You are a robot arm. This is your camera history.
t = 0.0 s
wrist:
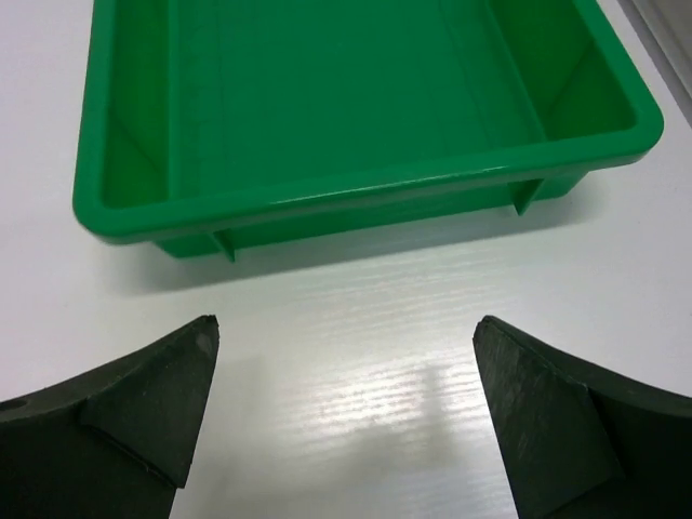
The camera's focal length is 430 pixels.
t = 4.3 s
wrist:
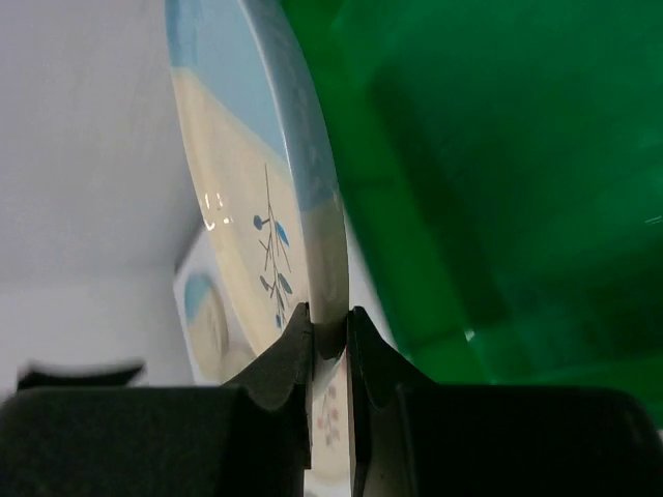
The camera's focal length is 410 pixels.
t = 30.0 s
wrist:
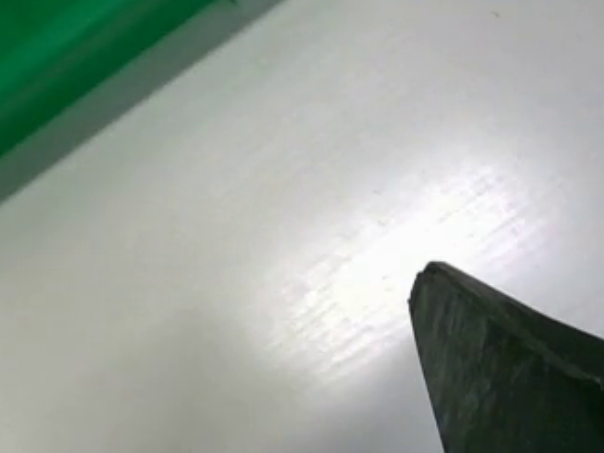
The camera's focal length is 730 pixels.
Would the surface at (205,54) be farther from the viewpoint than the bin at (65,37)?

Yes.

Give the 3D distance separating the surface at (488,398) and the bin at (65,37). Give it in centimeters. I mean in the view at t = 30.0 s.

17.0 centimeters.

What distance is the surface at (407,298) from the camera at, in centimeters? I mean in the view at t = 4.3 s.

28.2 centimeters.

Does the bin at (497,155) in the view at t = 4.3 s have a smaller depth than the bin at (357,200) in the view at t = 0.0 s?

No.

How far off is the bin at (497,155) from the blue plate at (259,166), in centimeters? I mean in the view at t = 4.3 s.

15.2 centimeters.

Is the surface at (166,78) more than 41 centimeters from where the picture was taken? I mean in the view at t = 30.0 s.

No.

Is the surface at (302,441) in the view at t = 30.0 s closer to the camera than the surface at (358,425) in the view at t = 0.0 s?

No.

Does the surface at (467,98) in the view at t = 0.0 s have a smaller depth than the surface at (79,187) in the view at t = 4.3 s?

Yes.

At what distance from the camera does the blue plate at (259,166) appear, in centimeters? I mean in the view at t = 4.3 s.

19.0 centimeters.

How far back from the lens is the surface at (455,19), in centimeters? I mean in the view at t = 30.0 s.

26.4 centimeters.

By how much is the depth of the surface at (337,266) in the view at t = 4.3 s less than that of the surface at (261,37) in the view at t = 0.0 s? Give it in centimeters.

15.6 centimeters.

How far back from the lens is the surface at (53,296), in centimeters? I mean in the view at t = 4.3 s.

92.7 centimeters.

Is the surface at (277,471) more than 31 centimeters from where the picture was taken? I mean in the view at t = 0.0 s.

No.

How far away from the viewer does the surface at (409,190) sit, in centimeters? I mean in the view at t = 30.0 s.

25.5 centimeters.

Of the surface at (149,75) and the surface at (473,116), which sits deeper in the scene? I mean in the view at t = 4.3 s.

The surface at (149,75).

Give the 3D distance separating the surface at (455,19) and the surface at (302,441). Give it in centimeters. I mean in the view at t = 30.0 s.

15.6 centimeters.

